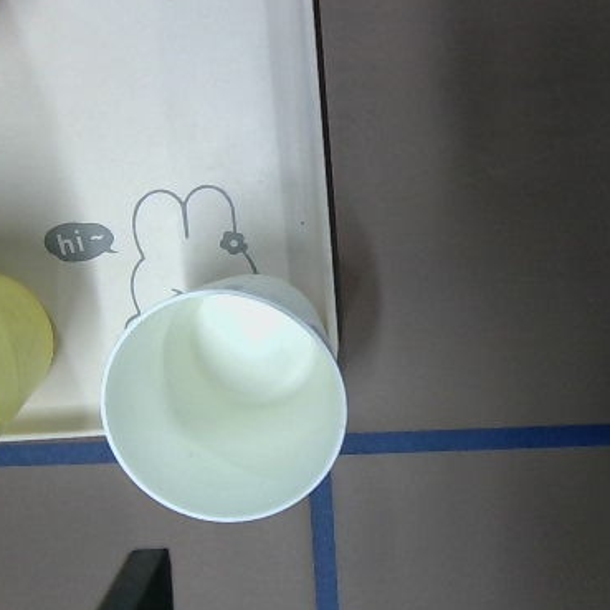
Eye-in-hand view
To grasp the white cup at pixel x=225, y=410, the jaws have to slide left.
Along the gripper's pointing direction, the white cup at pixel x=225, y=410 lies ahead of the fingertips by 15.2 centimeters.
